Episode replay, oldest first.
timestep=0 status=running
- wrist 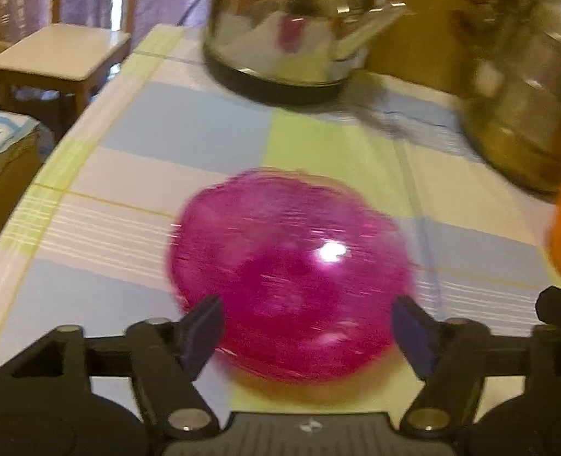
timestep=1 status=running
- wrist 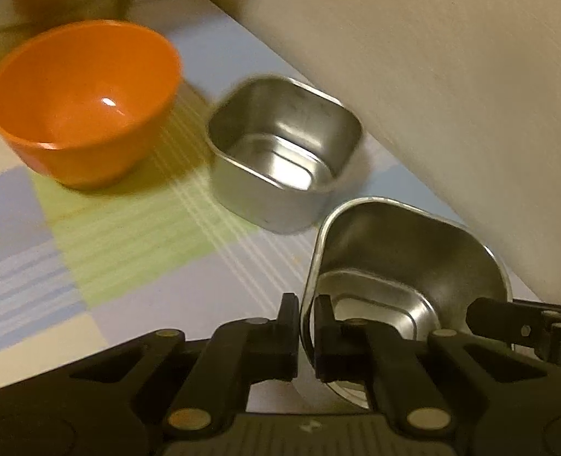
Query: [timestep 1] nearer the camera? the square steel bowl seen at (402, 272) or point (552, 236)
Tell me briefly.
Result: The square steel bowl seen at (402, 272) is the nearer one.
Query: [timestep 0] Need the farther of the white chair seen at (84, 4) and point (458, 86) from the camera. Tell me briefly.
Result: The farther one is the white chair seen at (84, 4).
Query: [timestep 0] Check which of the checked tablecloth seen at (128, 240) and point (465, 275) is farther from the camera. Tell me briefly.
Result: The farther one is point (465, 275).
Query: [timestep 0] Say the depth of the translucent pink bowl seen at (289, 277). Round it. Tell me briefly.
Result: About 13 in.
